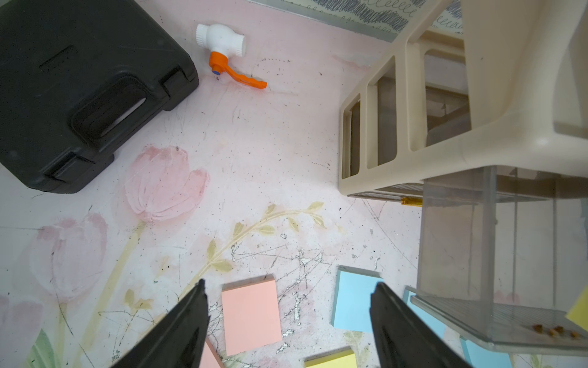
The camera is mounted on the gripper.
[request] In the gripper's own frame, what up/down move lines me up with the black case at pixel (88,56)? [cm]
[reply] Up: 9.9 centimeters.
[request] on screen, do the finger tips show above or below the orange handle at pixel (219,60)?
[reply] Below.
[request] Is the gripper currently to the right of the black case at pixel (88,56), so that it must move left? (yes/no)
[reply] Yes.
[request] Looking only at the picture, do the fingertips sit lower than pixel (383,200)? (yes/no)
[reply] Yes.
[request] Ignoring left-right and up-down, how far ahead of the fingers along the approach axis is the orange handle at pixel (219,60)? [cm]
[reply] 30.3 centimeters.
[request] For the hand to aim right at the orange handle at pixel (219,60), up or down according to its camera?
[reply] Up.
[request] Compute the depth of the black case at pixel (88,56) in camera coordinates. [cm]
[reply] 24.9 centimeters.
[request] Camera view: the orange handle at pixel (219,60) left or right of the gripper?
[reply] Left.
